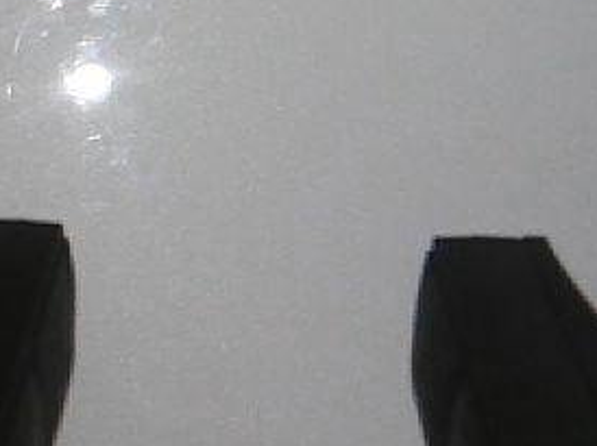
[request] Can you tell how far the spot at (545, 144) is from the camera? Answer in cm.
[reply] 39.4 cm
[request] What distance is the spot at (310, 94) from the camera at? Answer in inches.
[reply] 15.4 in
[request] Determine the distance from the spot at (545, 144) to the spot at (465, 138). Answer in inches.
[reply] 1.2 in
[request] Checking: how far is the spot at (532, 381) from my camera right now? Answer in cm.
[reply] 9.5 cm
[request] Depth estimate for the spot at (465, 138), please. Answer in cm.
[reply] 39.1 cm
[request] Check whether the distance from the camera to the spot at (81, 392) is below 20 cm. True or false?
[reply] False
